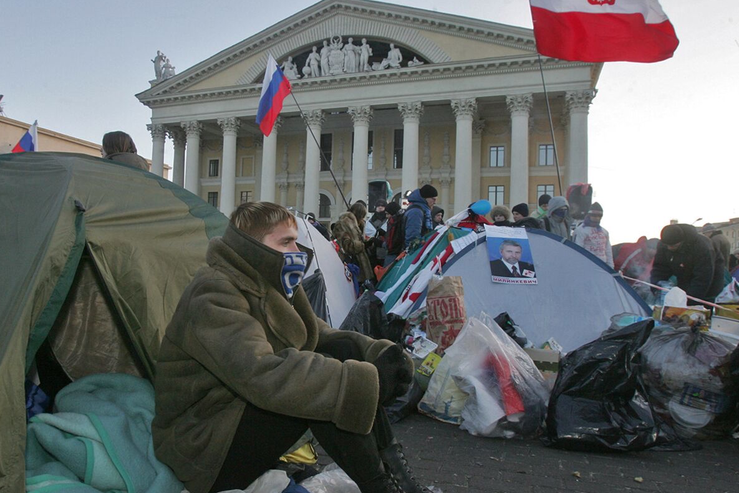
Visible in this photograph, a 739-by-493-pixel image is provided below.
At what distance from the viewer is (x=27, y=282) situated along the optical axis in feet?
7.04

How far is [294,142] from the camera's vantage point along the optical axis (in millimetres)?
35752

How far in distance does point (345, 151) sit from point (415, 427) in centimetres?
3196

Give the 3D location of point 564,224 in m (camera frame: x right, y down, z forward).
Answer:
(2.49, -0.29, 6.93)

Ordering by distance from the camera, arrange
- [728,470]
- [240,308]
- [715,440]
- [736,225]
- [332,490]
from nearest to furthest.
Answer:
[240,308]
[332,490]
[728,470]
[715,440]
[736,225]

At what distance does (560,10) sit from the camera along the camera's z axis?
21.7 ft

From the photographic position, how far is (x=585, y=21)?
21.5ft

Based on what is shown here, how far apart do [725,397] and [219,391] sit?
3311 mm

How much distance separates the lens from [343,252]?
7.52 m

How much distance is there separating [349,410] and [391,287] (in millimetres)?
4401

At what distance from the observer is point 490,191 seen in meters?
31.6

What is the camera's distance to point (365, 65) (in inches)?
1215

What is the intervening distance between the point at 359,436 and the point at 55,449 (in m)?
1.21

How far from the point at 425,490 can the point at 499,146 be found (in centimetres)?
3132

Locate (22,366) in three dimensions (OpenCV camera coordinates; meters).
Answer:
(-1.30, 0.45, 2.00)

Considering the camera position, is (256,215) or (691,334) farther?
(691,334)

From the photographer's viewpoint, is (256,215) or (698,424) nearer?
(256,215)

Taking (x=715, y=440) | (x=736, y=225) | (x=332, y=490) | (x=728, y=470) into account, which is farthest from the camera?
(x=736, y=225)

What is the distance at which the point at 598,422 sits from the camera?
3.30 metres

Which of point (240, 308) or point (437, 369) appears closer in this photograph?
point (240, 308)

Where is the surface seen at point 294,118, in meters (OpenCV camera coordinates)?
(-4.79, -8.12, 34.12)

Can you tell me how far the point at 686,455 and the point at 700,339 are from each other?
0.79 m

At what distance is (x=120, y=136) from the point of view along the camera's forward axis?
4.07 m
